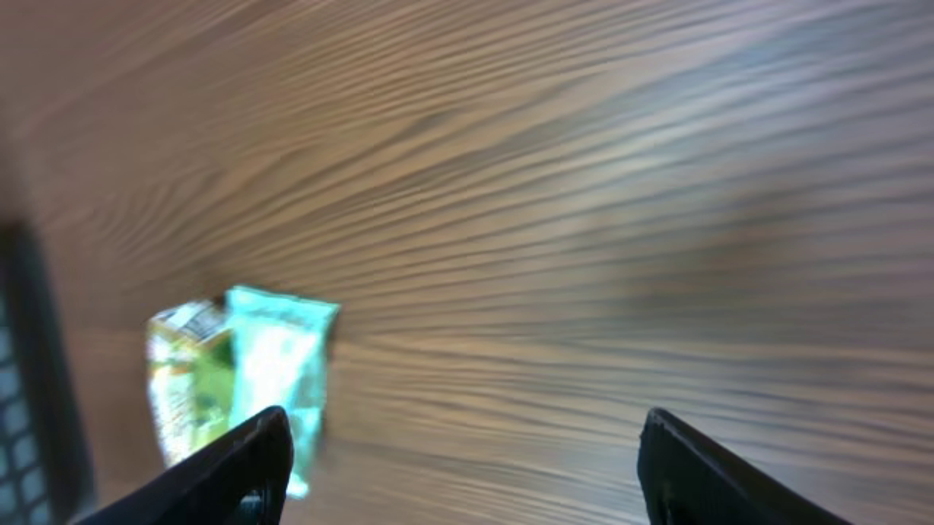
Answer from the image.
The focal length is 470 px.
The horizontal offset in the image from the tool tip to the teal packet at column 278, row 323 is twelve centimetres left.
The forward distance from the fingertips along the tool axis to the teal packet is nineteen centimetres.
